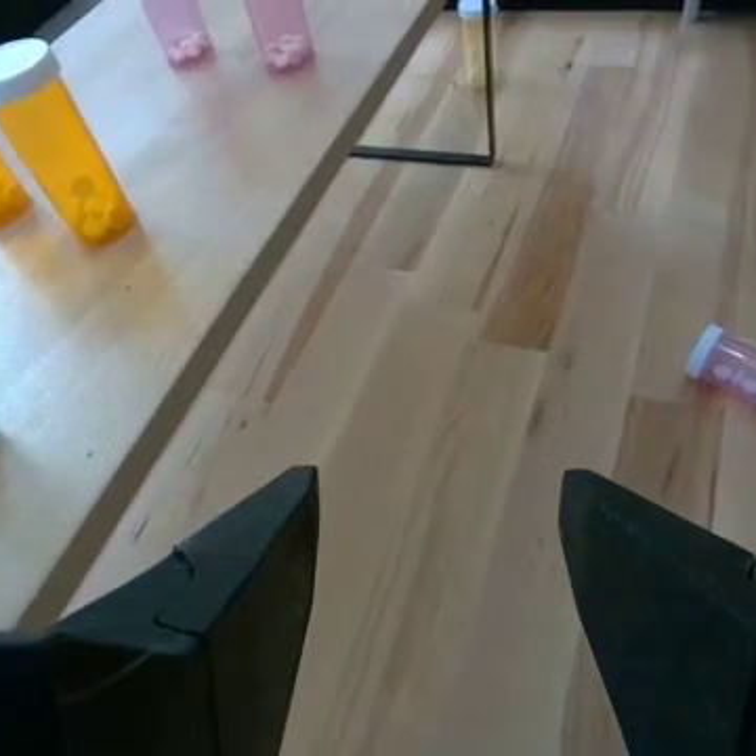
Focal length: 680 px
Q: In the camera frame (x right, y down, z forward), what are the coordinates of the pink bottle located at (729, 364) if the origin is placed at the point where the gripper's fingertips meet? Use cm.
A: [15.0, -2.8, 21.1]
